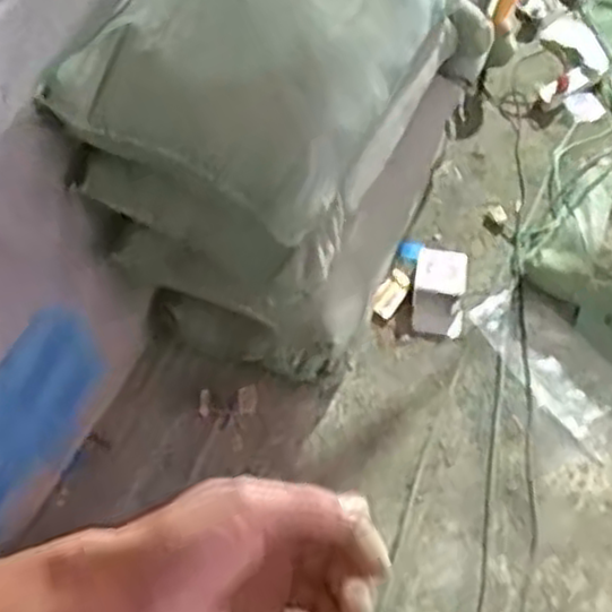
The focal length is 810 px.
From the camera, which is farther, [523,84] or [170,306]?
[523,84]

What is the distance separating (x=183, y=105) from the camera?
1.107m

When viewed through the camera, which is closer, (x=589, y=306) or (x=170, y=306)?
(x=170, y=306)

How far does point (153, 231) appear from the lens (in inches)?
52.63

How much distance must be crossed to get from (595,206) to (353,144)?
0.881m

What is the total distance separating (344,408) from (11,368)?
0.650 m

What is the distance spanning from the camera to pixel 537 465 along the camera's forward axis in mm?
1614

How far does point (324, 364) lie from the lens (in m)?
1.650

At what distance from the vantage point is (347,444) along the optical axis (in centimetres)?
162.8

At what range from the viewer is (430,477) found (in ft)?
5.237

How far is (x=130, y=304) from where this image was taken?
1515mm

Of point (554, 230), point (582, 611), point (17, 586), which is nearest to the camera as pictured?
point (17, 586)

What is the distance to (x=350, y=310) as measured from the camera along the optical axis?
57.34 inches

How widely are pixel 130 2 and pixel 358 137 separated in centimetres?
38.6

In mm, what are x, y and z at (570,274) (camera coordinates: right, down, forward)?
(561, -72, 1725)

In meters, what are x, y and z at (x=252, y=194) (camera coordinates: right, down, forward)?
(-0.072, -0.155, 1.090)

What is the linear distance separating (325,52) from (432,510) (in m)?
0.899

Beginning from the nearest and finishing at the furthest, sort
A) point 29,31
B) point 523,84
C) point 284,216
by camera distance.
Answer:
point 29,31
point 284,216
point 523,84

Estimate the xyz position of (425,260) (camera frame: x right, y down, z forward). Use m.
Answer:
(0.268, -0.106, 1.809)

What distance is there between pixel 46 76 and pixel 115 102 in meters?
0.097

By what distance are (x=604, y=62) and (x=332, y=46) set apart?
140.8 centimetres

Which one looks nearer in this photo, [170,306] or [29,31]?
[29,31]

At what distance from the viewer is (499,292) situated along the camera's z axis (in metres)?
1.788
